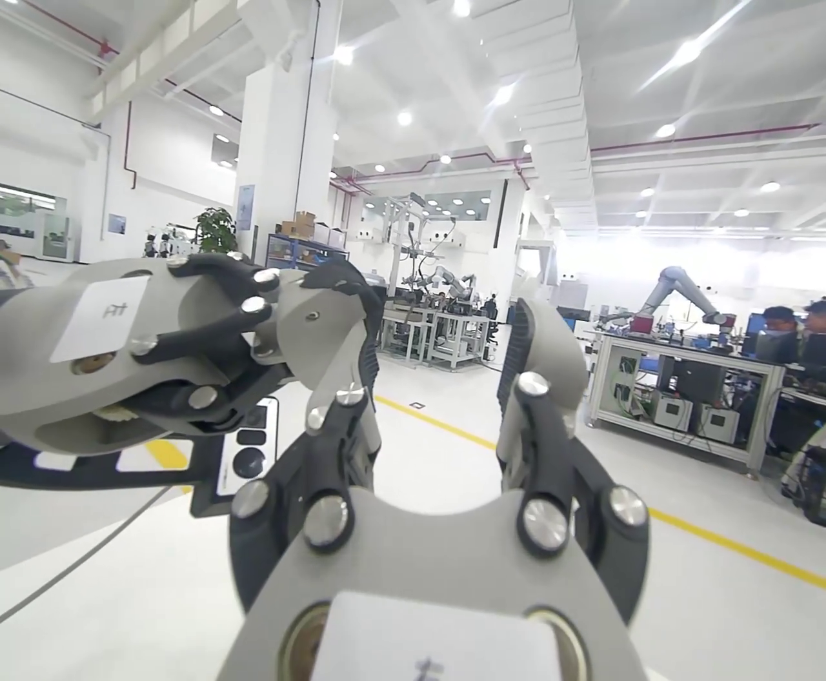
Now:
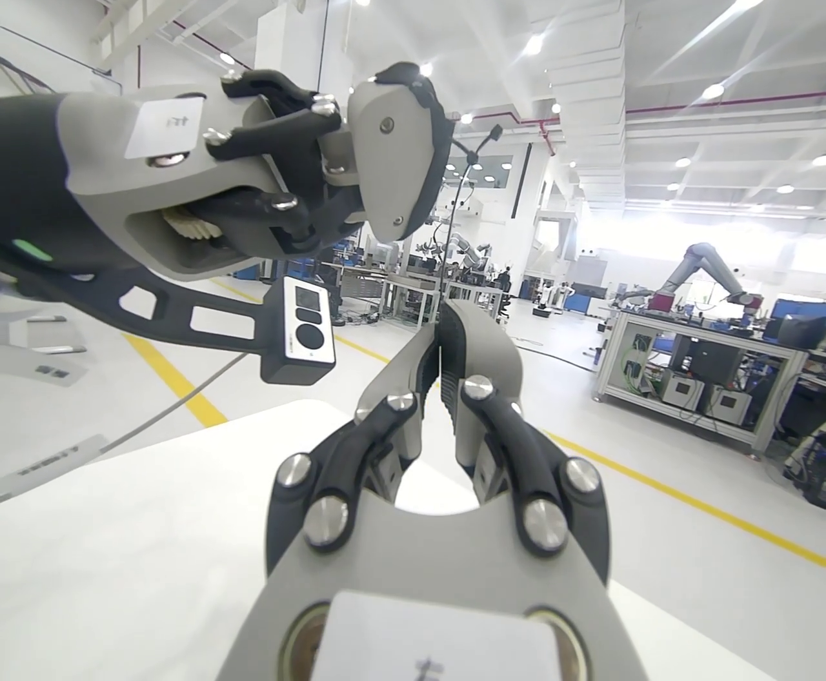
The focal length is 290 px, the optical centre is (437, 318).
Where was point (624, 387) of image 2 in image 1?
[616, 411]
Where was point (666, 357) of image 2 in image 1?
[653, 377]
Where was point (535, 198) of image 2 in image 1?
[514, 228]
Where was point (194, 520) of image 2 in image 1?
[154, 611]
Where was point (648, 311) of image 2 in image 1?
[630, 334]
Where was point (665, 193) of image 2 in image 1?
[634, 220]
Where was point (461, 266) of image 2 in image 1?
[447, 296]
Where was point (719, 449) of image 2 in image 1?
[716, 469]
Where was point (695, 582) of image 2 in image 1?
[706, 620]
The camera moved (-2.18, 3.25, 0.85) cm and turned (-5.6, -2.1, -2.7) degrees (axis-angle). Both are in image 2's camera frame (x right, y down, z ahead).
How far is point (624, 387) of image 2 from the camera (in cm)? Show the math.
In image 1: (616, 411)
Lens distortion: small
With the camera's turn undone = (616, 411) rotated by (5.6, 2.1, 2.7) degrees = (622, 391)
Parallax in y = 391 − 387 = 4 px, too small to triangulate
Depth by eye ≈ 276.0 cm
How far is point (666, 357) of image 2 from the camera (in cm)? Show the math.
In image 1: (653, 377)
Lens distortion: small
With the camera's turn undone = (653, 377) rotated by (5.6, 2.1, 2.7) degrees = (664, 360)
Parallax in y = 360 − 357 = 3 px, too small to triangulate
Depth by eye ≈ 321.4 cm
